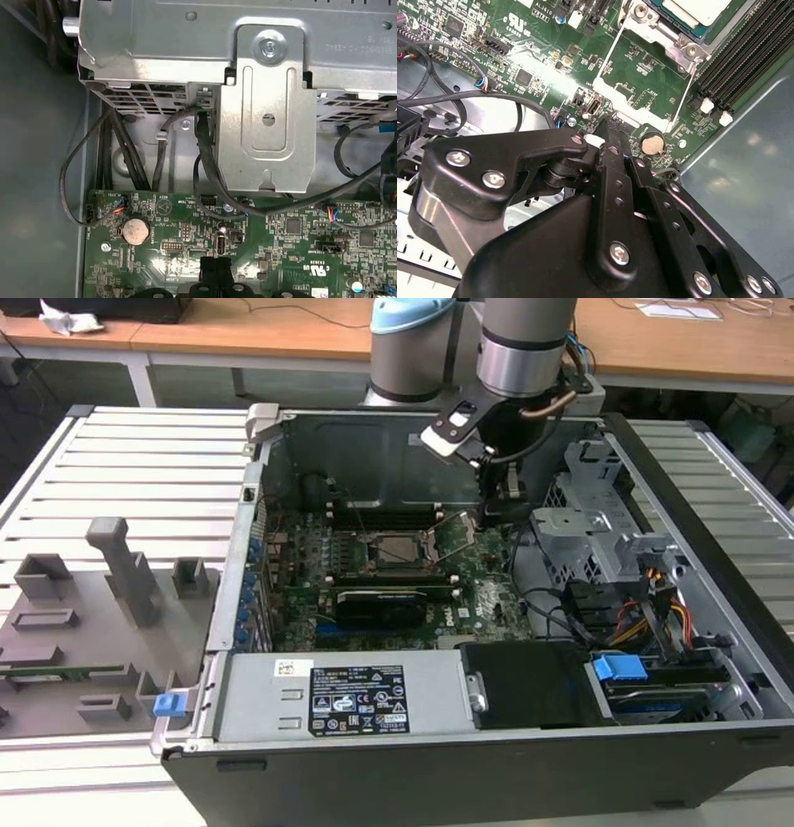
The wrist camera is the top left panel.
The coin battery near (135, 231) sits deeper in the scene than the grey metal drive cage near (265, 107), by 68 mm.
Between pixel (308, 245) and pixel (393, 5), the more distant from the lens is pixel (308, 245).
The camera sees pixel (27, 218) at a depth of 140 mm.
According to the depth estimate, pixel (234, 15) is 142 mm from the camera.
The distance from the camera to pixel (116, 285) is 209 mm.
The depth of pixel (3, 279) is 123 mm.
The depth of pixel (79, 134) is 199 mm.
